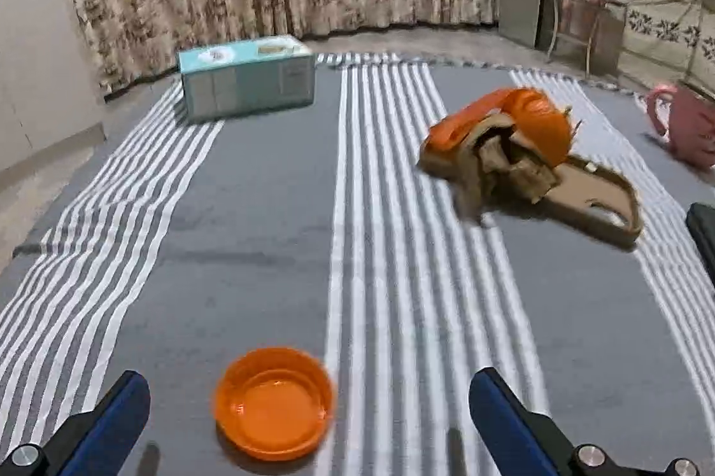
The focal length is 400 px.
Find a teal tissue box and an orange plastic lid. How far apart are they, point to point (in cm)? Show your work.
Teal tissue box: at (247, 78), depth ≈ 28.2 cm
Orange plastic lid: at (273, 402), depth ≈ 13.0 cm
Difference in the image plane ≈ 19.6 cm
Depth difference = 28.2 - 13.0 = 15.2 cm
Total distance = √(difference in the image plane² + depth difference²) = √(19.6² + 15.2²) = 24.8 cm
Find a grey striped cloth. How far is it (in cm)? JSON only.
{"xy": [243, 216], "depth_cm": 20.7}
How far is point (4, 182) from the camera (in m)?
1.314
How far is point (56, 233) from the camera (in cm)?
20.5
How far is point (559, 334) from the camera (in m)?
0.141
